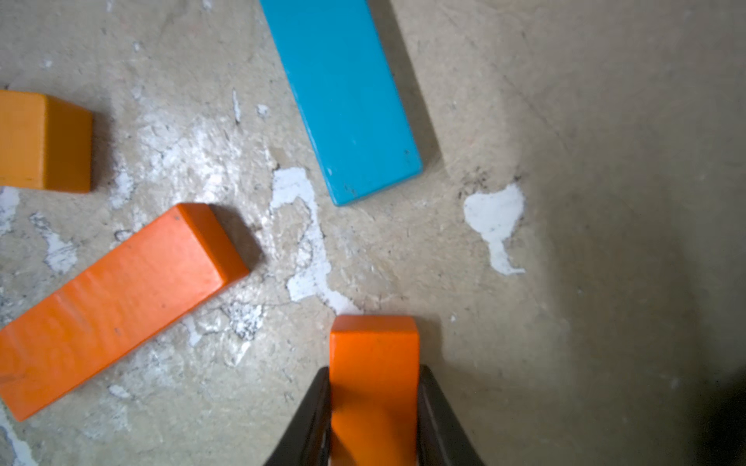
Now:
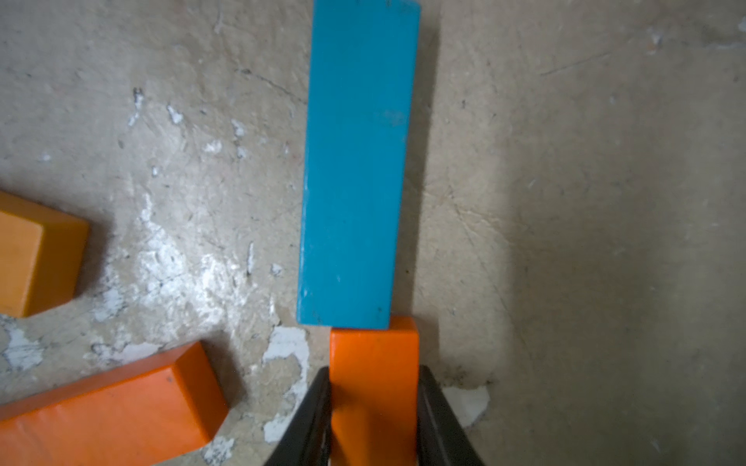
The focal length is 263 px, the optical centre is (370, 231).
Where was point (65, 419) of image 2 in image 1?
[95, 282]
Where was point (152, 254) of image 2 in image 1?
[149, 128]
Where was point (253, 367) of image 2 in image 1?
[263, 220]
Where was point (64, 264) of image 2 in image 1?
[74, 145]
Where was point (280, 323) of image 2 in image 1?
[278, 166]
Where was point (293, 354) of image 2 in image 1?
[298, 197]
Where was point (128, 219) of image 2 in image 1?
[123, 100]
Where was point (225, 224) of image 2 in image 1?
[207, 78]
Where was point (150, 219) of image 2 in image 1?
[141, 94]
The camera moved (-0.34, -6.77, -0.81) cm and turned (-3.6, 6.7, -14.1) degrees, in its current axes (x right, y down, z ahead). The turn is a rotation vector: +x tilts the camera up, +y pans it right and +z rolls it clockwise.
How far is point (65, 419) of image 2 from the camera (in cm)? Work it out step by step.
Same point in image 1: (95, 282)
Lens distortion: small, but non-square pixels can throw off triangulation
Depth by eye ~ 8.1 cm
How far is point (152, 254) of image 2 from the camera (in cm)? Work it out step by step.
Same point in image 1: (149, 128)
Lens distortion: small
Corrected for the turn = (149, 128) rotated by (3.6, -6.7, 14.1) degrees = (122, 32)
Shift in y = 32 - 254 = -222 px
Pixels from centre = 32 - 231 = -199 px
Depth = (focal length * move down - pixels from centre * move ahead) / shift = (263 * (-6.77) - (-199) * (-0.81)) / (-222) = (-1780.51 - 161.19) / (-222) = -1941.7 / (-222) = 8.7 cm
